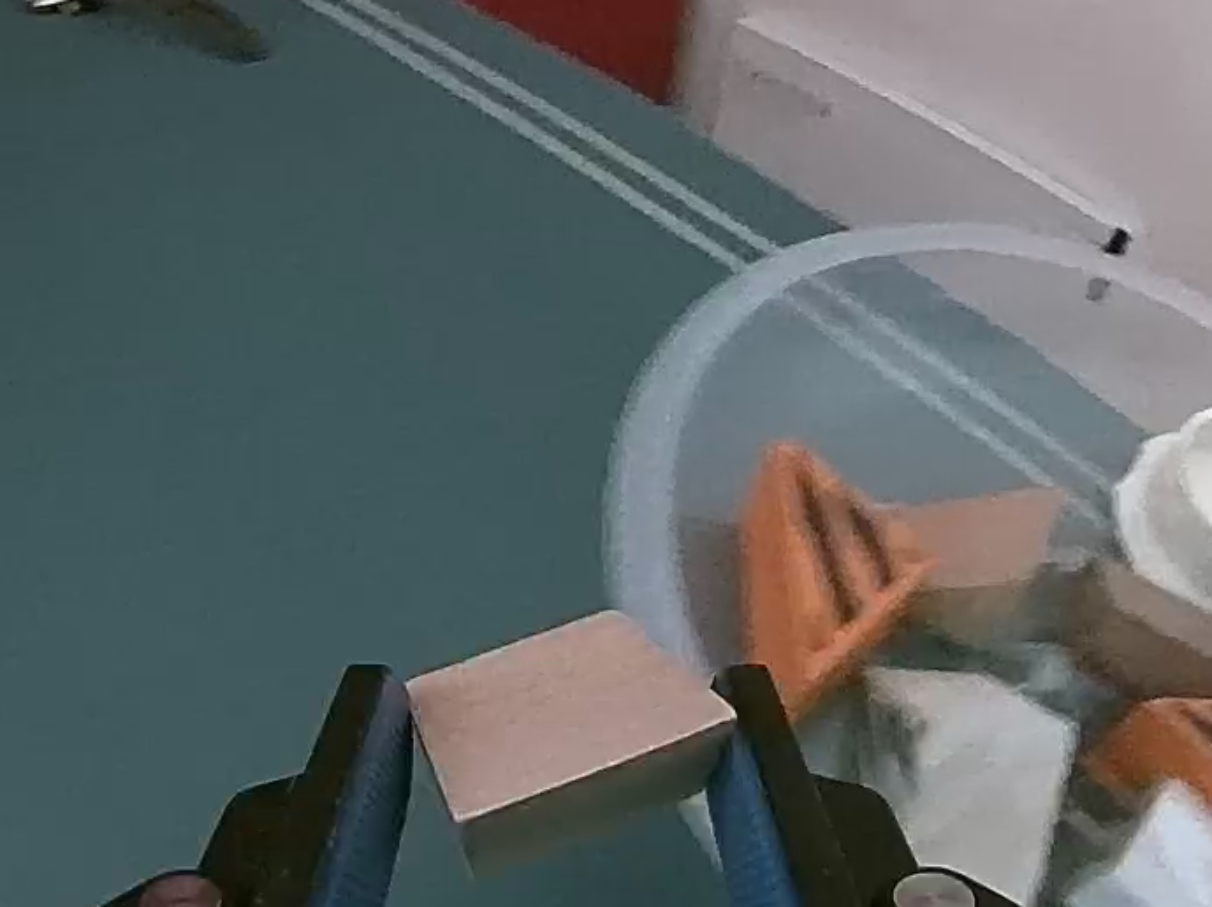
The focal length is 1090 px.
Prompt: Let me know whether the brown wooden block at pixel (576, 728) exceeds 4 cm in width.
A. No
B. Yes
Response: A. No

